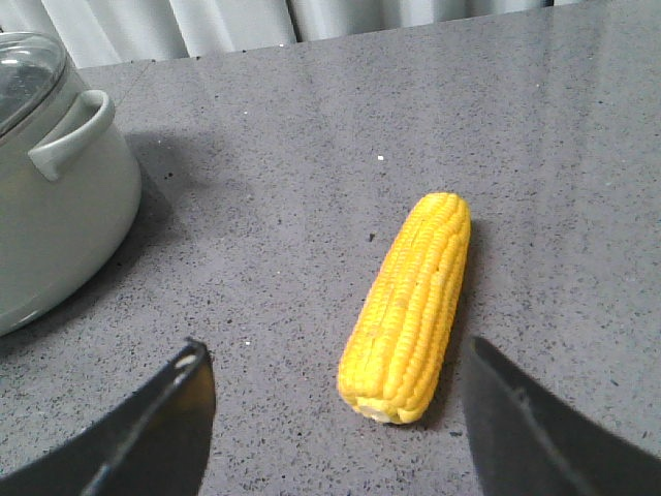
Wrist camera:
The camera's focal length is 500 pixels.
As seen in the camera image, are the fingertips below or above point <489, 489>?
above
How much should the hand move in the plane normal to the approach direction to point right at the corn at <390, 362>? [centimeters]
right: 2.9 cm, down: 7.6 cm
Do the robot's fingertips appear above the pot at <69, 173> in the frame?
no
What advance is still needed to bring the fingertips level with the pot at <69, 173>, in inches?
9.7 in
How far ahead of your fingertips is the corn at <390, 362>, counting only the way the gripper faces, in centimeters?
11.6 cm
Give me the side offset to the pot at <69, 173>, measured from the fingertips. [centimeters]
left: 17.8 cm
